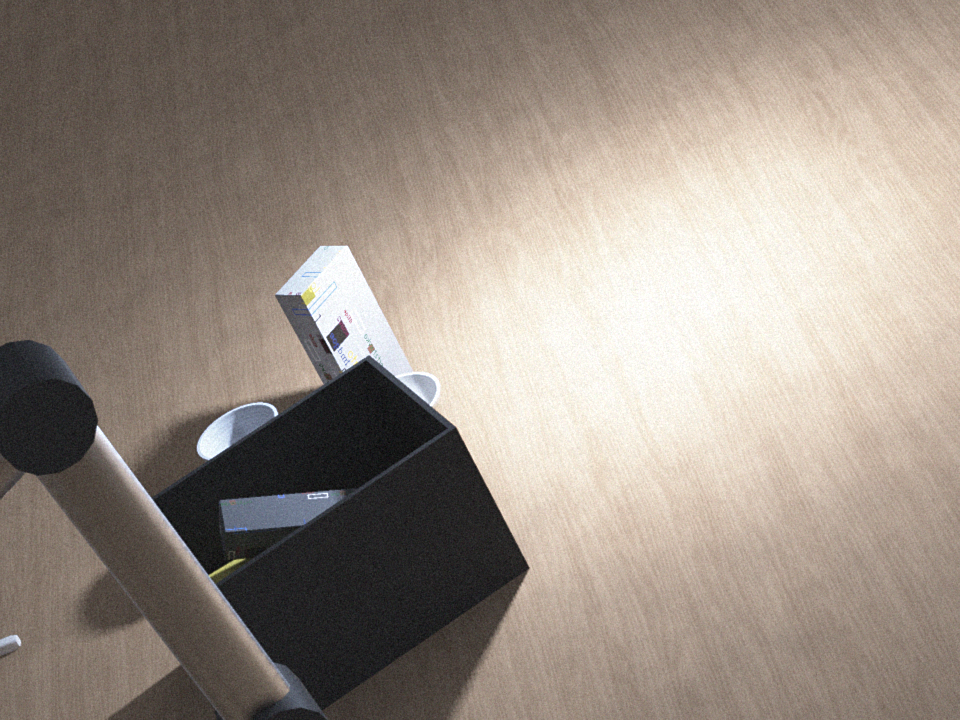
Input: I'd like to know which is nearer the camera: the spot at (611, 147) or the spot at (426, 629). Use a full sentence.
Output: Looking at the spot at (611, 147) and the spot at (426, 629), the camera sits closer to the spot at (426, 629).
Input: how far away is the spot at (125, 638) from the box at (338, 315)
Measure in feet. Use a full sentence.
Output: The real-world distance between the box at (338, 315) and the spot at (125, 638) is approximately 1.3 ft.
Input: Between the spot at (932, 75) and the spot at (389, 619), how far is it? Measure in feet. Use a full sentence.
Output: A string stretched from the spot at (389, 619) to the spot at (932, 75) would measure 3.0 ft.
Input: how far is the spot at (433, 405) from the spot at (611, 147) in real life
Measure in feet. Use a full sentence.
Output: distance from the spot at (611, 147) to the spot at (433, 405) is roughly 1.6 ft
Input: Camera distance of the box at (338, 315)? Measure in feet. Use a full sentence.
Output: From the viewpoint of this photo, the box at (338, 315) is 8.8 ft away.
Input: Determine the distance from the spot at (417, 506) to the spot at (426, 629). Measure in feet. Use a full sentence.
Output: In the real scene, the spot at (417, 506) and the spot at (426, 629) are separated by 0.4 ft, point to point.
Input: Distance of the spot at (433, 405) from the lens? Measure in feet. Tell me briefly.
Output: The spot at (433, 405) sits 8.7 ft from the camera.
Input: What's the z-distance of the spot at (389, 619) from the camera? Measure in feet. Tell me briefly.
Output: The depth at the spot at (389, 619) is 7.7 ft.
